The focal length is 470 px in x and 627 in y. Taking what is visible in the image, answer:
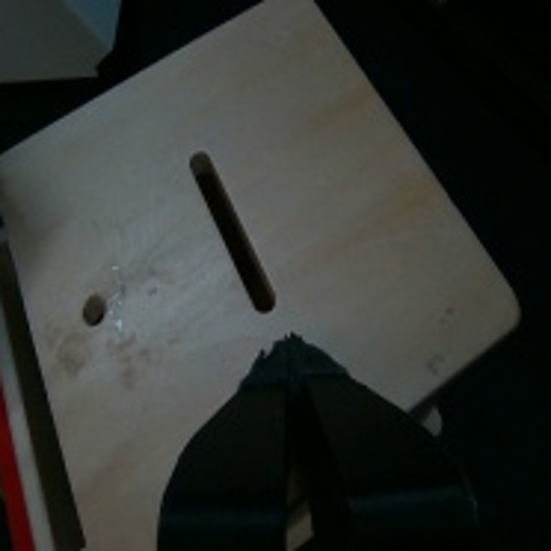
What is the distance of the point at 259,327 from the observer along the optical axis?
0.151 meters

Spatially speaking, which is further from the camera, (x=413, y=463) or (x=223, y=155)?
(x=223, y=155)

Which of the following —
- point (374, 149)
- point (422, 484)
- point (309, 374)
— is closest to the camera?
point (422, 484)

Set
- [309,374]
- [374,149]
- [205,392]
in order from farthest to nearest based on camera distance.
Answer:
[374,149], [205,392], [309,374]

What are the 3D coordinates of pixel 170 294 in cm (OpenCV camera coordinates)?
(-3.6, 0.5, 15.7)

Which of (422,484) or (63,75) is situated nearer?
(422,484)

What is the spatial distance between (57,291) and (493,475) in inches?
8.61

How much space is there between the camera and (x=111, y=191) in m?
0.174

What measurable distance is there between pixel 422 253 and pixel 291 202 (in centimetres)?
4.7

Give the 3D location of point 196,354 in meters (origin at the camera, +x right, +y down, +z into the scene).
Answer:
(-0.025, 0.019, 0.149)

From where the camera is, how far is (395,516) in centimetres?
7.2

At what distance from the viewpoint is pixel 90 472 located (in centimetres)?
13.7

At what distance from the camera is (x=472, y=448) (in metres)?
0.246

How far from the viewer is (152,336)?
152 mm

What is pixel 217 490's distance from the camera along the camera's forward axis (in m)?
0.075

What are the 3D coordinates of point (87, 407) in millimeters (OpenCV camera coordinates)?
(-59, 31, 144)

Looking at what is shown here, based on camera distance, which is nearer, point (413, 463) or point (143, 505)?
point (413, 463)

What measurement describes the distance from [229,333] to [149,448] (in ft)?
0.120

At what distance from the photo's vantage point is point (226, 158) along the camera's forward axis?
17.6 centimetres

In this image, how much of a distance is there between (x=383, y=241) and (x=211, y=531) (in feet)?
0.356

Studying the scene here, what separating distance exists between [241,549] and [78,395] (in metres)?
0.096

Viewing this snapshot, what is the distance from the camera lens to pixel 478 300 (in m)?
0.151
